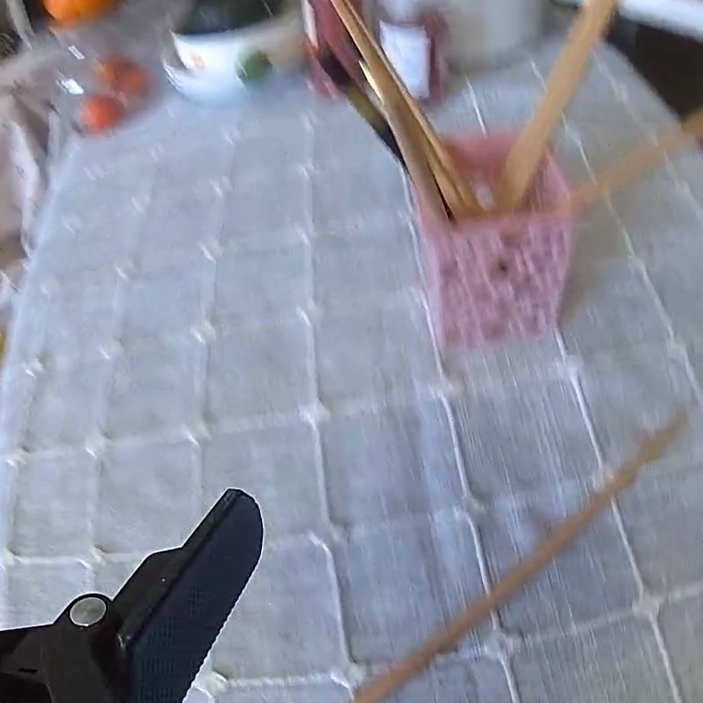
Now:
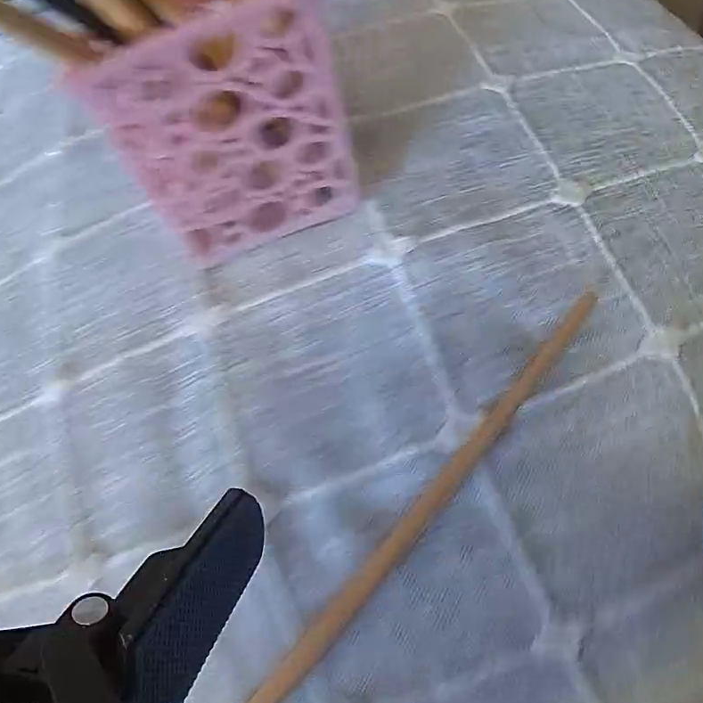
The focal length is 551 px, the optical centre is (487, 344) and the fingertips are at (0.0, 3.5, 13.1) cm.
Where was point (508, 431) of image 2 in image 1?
[630, 483]
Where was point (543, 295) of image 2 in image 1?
[657, 408]
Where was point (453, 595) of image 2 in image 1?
[588, 572]
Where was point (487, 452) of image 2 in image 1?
[617, 493]
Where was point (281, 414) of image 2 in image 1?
[496, 454]
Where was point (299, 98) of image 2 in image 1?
[544, 272]
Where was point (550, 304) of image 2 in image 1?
[660, 414]
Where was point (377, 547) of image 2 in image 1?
[546, 538]
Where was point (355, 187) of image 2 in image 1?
[551, 322]
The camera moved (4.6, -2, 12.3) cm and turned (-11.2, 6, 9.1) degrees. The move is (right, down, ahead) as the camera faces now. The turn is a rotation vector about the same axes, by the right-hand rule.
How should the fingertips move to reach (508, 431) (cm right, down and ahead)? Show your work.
In image 1: (630, 483)
Lens distortion: too large to triangulate
Estimated depth ≈ 17.2 cm
Right of the camera = (x − centre x) × depth / focal length = (508 − 487) × 17.2 / 551 = 0.7 cm
Down from the camera = (y − centre y) × depth / focal length = (431 − 344) × 17.2 / 551 = 2.7 cm
From the fingertips = (right, down, depth) − fingertips = (0.7, 2.7, 17.2) − (0.0, 3.5, 13.1) = (0.7, -0.8, 4.1) cm
Would closing now pinch that exact spot? no
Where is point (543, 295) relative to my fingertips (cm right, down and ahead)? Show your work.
In image 1: (657, 408)
Lens distortion: too large to triangulate
Estimated depth ≈ 19.1 cm
Right of the camera = (x − centre x) × depth / focal length = (543 − 487) × 19.1 / 551 = 1.9 cm
Down from the camera = (y − centre y) × depth / focal length = (295 − 344) × 19.1 / 551 = -1.7 cm
From the fingertips = (right, down, depth) − fingertips = (1.9, -1.7, 19.1) − (0.0, 3.5, 13.1) = (1.9, -5.2, 6.0) cm
Would closing now pinch that exact spot? no
